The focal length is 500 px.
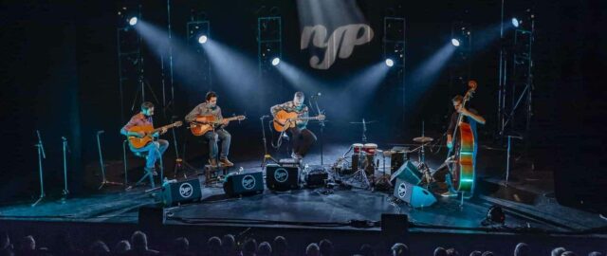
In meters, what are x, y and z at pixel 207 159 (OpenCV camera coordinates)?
(-2.21, 0.73, 11.58)

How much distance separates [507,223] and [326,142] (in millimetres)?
7691

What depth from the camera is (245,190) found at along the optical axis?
815 cm

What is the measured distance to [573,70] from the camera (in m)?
7.05

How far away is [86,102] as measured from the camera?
12.3 meters

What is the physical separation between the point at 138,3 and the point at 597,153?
10.3 meters

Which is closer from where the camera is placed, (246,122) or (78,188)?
(78,188)

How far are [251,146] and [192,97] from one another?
2139 mm

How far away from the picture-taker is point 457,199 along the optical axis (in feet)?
25.8

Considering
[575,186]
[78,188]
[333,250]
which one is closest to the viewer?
[333,250]

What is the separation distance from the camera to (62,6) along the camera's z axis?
829cm

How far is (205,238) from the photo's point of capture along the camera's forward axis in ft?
20.2

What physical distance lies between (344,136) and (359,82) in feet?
5.20

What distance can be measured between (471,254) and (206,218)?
133 inches

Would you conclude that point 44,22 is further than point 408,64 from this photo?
No

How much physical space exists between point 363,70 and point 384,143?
2.23 metres

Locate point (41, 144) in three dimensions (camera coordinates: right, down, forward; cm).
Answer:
(-415, 26, 797)

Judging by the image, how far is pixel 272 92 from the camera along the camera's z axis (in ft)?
46.0

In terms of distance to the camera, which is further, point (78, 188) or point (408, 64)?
point (408, 64)

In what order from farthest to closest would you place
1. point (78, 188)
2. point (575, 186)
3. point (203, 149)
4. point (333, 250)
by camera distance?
1. point (203, 149)
2. point (78, 188)
3. point (575, 186)
4. point (333, 250)

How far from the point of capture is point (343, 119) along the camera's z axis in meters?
14.6

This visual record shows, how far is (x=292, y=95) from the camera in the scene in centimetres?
1420

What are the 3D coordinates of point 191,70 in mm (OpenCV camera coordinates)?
(-3012, -1538, 13500)
